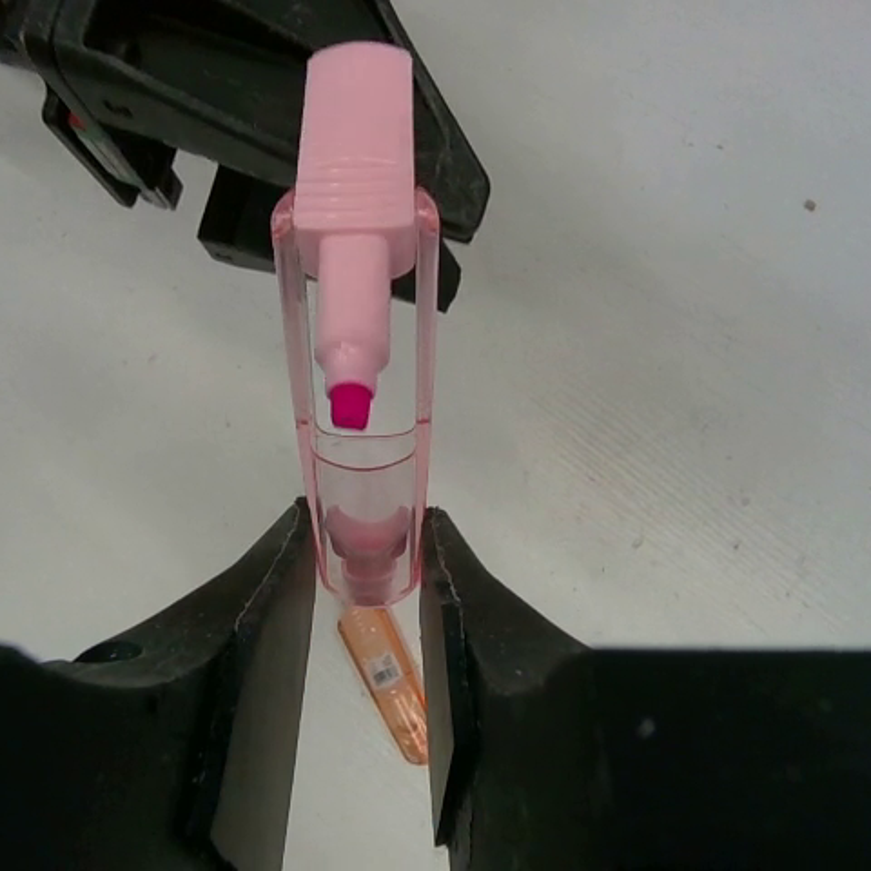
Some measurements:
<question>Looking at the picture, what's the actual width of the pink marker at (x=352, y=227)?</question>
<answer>2.5 centimeters</answer>
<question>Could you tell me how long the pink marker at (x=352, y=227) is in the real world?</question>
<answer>10.3 centimeters</answer>
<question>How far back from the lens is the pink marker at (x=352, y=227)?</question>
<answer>10.7 centimeters</answer>
